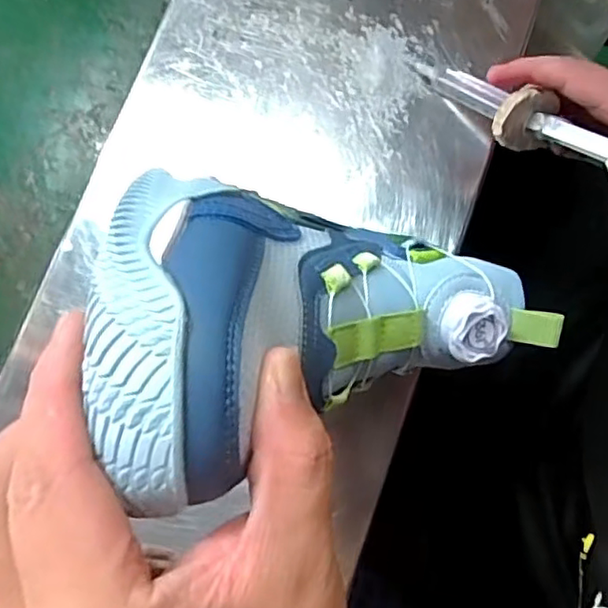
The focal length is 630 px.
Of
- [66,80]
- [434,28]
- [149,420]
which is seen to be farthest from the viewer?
[66,80]

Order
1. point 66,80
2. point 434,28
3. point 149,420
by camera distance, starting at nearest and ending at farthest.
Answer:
point 149,420, point 434,28, point 66,80

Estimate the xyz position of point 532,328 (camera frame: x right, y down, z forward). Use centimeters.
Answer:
(10.3, 1.1, 26.9)

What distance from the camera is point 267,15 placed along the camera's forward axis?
0.430 meters

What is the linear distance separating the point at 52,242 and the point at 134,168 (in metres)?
0.078

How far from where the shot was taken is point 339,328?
0.222 meters

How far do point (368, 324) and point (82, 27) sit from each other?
0.366m

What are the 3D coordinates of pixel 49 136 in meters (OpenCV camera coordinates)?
(-0.173, -0.118, 0.472)

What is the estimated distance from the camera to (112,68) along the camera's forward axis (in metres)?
0.471

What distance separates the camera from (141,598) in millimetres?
147

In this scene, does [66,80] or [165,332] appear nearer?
[165,332]

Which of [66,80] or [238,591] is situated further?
[66,80]

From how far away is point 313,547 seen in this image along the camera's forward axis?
0.165 metres

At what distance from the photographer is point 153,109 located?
43.7 cm

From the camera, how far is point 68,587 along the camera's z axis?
0.143m

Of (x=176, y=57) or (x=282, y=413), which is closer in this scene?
(x=282, y=413)

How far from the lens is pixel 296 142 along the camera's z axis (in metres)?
0.422

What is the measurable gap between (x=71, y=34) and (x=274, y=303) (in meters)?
0.377

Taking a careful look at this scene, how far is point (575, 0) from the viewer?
920mm

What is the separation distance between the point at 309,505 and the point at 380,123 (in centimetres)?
30.7

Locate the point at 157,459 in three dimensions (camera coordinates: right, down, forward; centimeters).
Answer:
(-3.2, 3.5, 15.1)

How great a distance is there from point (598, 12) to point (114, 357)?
1.054m

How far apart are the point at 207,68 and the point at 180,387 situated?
0.335 metres
